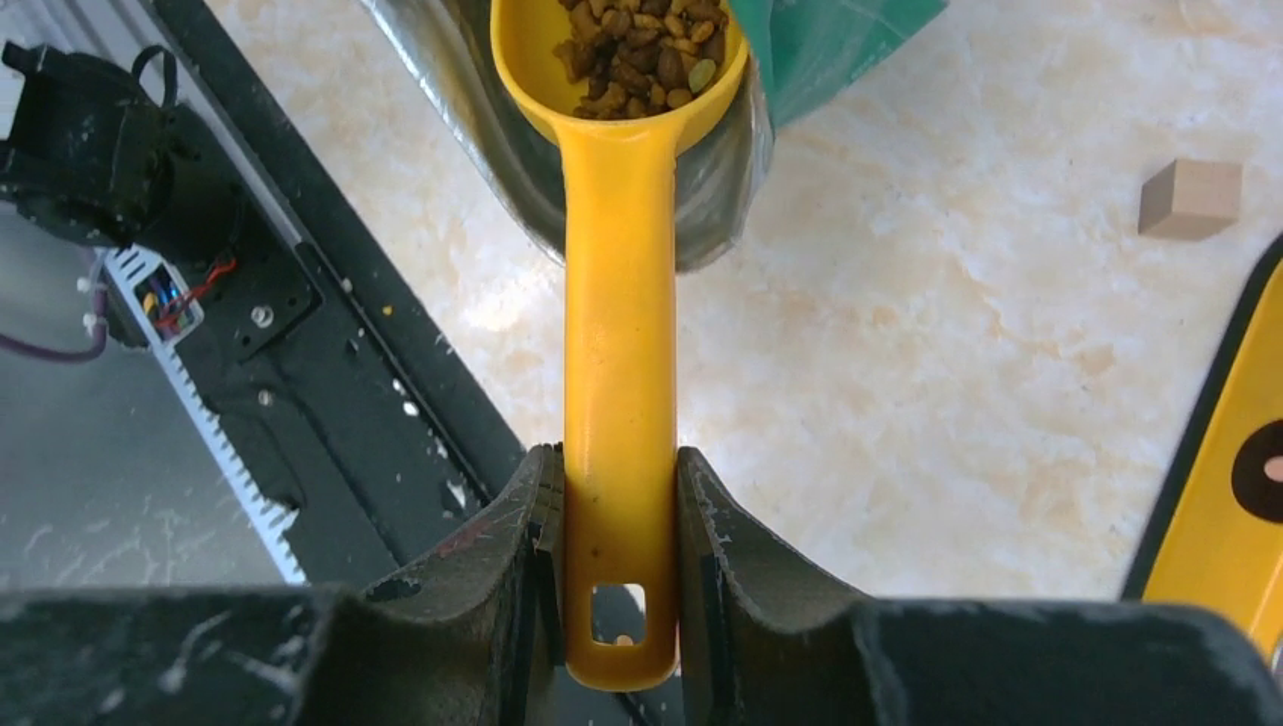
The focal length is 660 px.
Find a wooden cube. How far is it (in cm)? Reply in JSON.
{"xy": [1191, 192], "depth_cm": 32.6}
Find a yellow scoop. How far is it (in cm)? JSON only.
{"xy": [616, 152], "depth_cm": 13.0}
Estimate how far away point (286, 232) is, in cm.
44.4
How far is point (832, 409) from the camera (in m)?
0.367
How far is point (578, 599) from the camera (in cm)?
11.8
